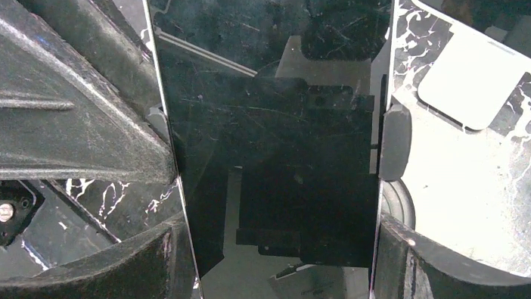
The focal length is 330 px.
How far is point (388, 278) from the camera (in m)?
0.11
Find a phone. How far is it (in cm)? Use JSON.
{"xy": [271, 57], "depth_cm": 9.3}
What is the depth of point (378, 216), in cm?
11.2
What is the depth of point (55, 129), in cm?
10.1
